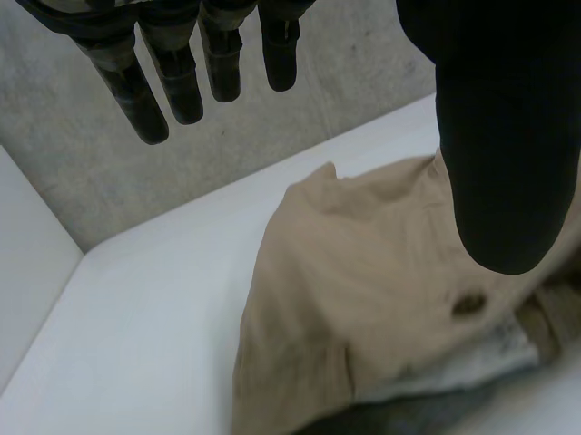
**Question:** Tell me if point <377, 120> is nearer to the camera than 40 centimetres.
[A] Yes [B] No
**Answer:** [B] No

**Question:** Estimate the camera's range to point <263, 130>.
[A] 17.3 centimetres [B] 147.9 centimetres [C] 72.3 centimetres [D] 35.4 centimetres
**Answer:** [C] 72.3 centimetres

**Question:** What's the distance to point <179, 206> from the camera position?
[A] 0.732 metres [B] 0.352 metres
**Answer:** [A] 0.732 metres

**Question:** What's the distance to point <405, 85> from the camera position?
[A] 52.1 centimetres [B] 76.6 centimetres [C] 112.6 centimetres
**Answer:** [B] 76.6 centimetres

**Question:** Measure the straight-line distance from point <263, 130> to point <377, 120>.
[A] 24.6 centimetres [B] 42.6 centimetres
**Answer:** [A] 24.6 centimetres

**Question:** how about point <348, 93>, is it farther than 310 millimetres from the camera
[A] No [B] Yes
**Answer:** [B] Yes

